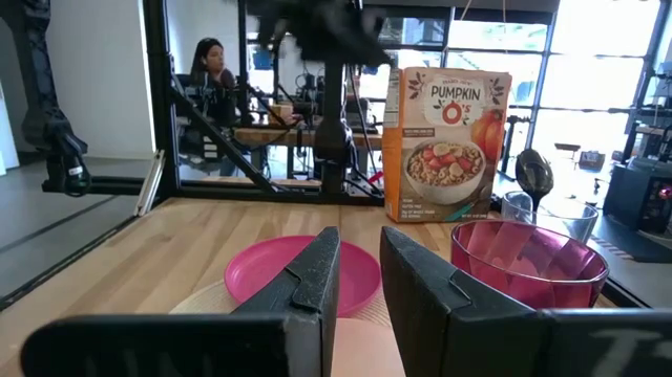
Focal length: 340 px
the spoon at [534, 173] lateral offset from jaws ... Right 21.9 centimetres
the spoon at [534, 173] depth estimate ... 38.5 centimetres
